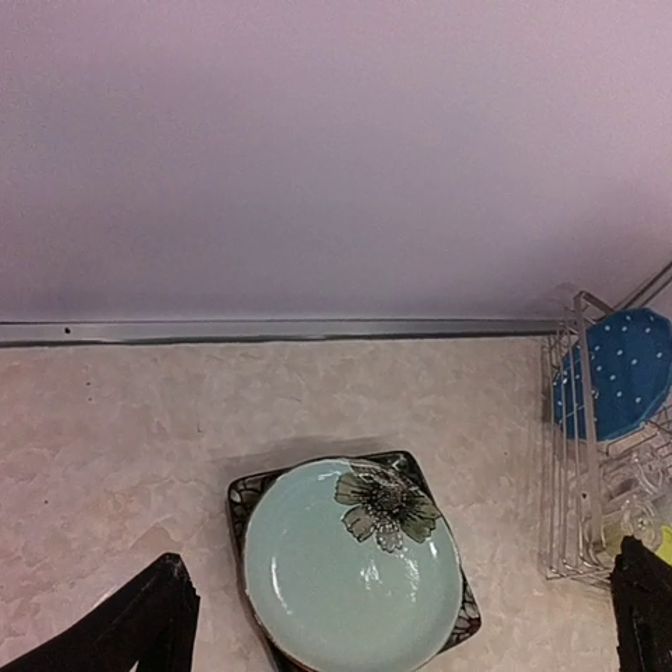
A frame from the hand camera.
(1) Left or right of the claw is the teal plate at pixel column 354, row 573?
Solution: Should be left.
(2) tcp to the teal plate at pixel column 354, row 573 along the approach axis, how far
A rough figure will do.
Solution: I'd say 8 in.
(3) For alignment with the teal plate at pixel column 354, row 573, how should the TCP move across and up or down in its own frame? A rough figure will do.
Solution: Go 1 in left and 10 in down.
